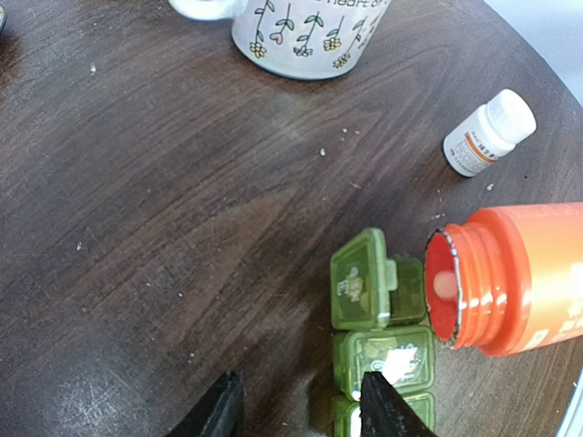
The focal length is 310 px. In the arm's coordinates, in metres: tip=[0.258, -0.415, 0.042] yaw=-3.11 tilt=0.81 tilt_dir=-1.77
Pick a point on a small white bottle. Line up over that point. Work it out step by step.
Small white bottle: pixel (503, 122)
Spot straight below the gripper: (286, 375)
Offset right in the picture ≈ 0.107 m
Offset up in the picture ≈ 0.119 m
Picture right, in the arm's axes = (cos(yaw), sin(yaw)) = (cos(-3.11), sin(-3.11)) = (-1.000, -0.032)
Picture up, in the arm's axes = (-sin(yaw), cos(yaw)) = (0.032, -1.000)
Move = offset right × picture right + offset up × picture up = 0.107 × (-1.000, -0.032) + 0.119 × (0.032, -1.000) = (-0.103, -0.122) m
Target = tip + move = (0.258, -0.415) + (-0.103, -0.122) = (0.155, -0.537) m
Distance to move = √((-0.103)² + (-0.122)²) = 0.160 m
Already lined up (within 0.02 m)? 0.160 ≥ 0.02, so no
